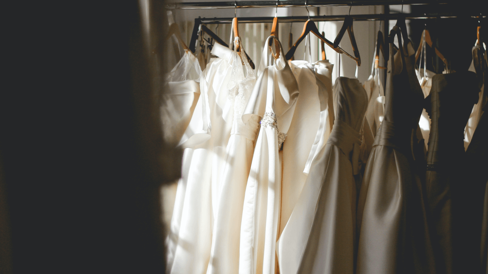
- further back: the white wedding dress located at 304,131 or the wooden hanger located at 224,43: wooden hanger
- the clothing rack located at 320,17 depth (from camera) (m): 1.494
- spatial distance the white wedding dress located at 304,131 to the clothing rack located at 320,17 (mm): 576
